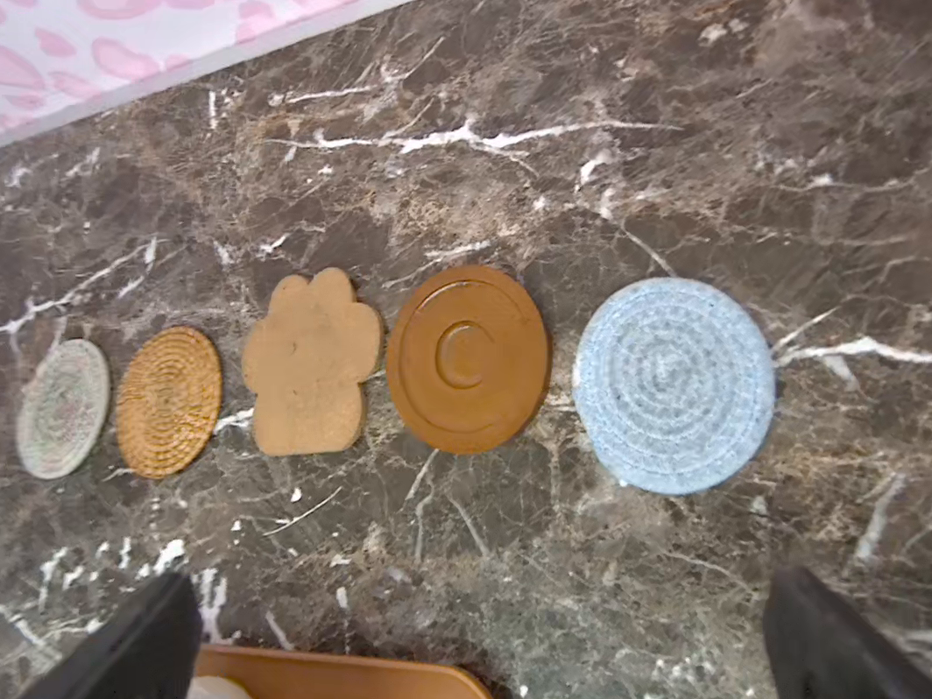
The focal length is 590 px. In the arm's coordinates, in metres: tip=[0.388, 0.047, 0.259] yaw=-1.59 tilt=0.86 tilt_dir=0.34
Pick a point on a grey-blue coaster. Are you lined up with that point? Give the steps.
Grey-blue coaster: pixel (671, 359)
Where the gripper would land if lowered straight down: (650, 513)
Gap right in the picture ≈ 0.019 m
Gap up in the picture ≈ 0.073 m
Picture right, in the arm's axes = (cos(yaw), sin(yaw)) = (cos(-1.59), sin(-1.59)) = (-0.019, -1.000)
Picture up, in the arm's axes = (-sin(yaw), cos(yaw)) = (1.000, -0.019)
Move = gap right × picture right + gap up × picture up = 0.019 × (-0.019, -1.000) + 0.073 × (1.000, -0.019) = (0.073, -0.020) m
New position = tip + move = (0.388, 0.047) + (0.073, -0.020) = (0.461, 0.027) m
Distance to move = √(0.073² + (-0.020)²) = 0.076 m
Lined up (within 0.02 m)? 0.076 ≥ 0.02, so no
